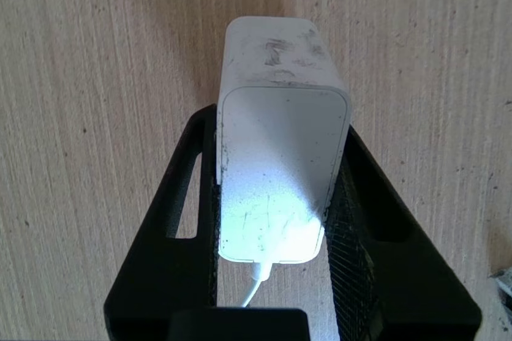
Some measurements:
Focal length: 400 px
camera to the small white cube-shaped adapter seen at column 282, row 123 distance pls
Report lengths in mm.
The depth is 92 mm.
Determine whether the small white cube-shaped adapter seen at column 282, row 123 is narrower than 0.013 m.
no
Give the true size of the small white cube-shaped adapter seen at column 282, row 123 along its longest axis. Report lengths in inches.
close to 2.9 in
